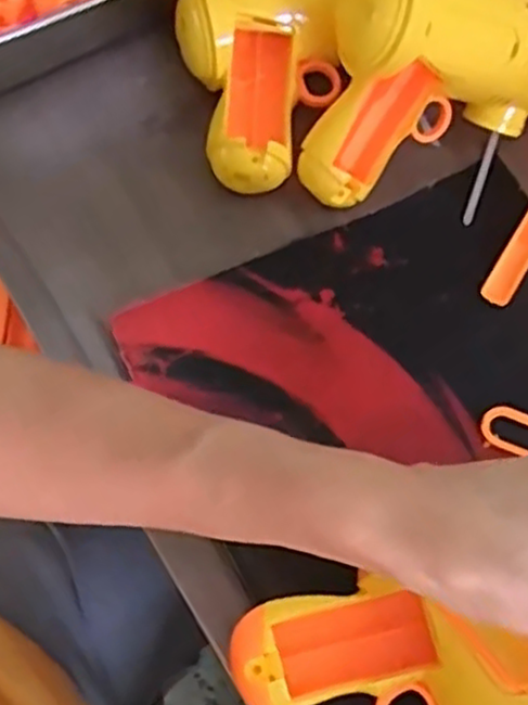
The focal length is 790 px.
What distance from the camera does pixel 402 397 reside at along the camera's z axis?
38.7cm

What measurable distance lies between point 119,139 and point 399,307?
180 mm

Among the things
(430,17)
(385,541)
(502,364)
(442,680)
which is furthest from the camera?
(502,364)

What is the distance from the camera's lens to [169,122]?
446 mm

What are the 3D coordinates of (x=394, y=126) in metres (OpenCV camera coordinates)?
(0.065, -0.113, 0.412)

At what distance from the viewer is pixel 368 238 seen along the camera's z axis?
417 mm

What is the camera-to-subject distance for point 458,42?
374 mm

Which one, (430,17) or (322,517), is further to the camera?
(430,17)

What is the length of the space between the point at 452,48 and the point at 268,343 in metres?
0.160

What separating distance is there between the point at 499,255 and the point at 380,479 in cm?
21.6

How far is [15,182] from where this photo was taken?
44.4cm

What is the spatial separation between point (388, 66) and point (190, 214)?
11.9cm

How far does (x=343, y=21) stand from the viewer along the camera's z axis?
39.1cm

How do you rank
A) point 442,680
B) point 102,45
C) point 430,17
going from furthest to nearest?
point 102,45 → point 430,17 → point 442,680

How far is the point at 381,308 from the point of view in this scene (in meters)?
0.406

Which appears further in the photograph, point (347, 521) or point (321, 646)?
point (321, 646)

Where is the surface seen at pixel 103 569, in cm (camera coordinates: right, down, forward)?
(-10.2, 13.8, 48.8)

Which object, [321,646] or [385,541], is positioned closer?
[385,541]

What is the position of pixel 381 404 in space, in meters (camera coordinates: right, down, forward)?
(0.056, 0.026, 0.386)

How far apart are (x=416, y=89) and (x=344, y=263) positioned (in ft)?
0.303

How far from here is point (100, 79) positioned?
45.1cm

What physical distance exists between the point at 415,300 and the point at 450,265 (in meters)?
0.028

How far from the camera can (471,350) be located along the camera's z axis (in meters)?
0.409
